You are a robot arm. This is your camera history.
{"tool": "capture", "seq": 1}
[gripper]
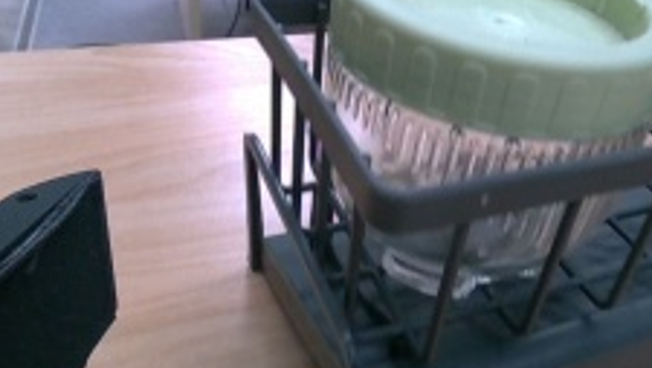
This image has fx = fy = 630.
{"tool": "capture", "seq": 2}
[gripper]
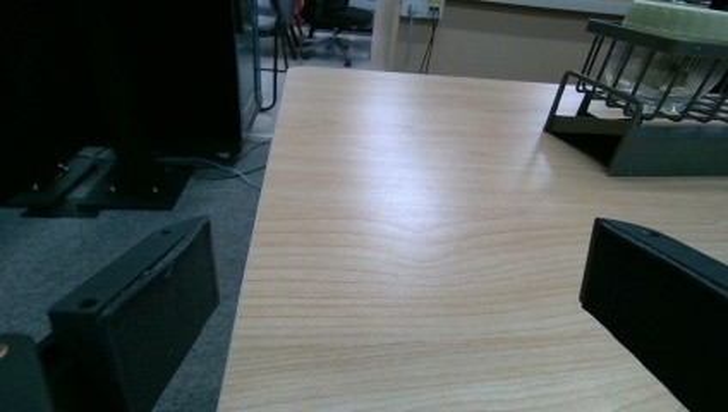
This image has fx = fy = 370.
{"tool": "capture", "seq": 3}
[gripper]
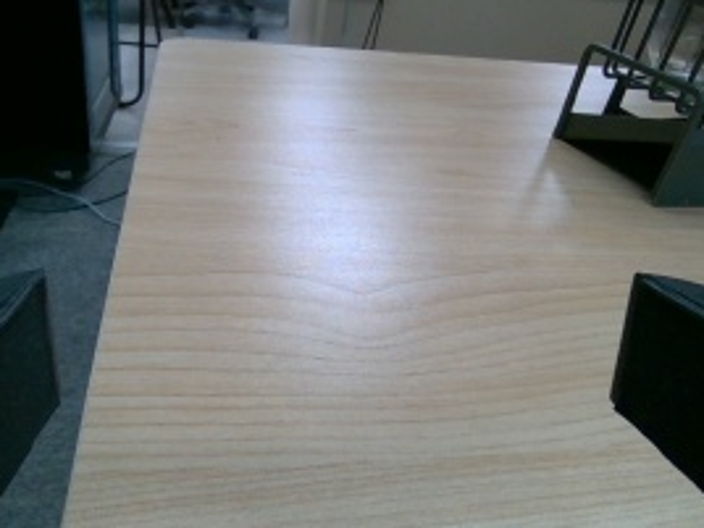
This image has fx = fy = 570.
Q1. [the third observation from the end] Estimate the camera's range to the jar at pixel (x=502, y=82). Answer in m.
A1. approx. 0.115 m

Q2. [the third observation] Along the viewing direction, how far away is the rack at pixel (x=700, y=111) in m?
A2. approx. 0.293 m

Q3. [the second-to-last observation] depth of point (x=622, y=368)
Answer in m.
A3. approx. 0.154 m

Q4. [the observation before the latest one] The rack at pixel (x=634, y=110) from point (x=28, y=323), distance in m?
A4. approx. 1.191 m

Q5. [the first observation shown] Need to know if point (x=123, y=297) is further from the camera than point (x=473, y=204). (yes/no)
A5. yes

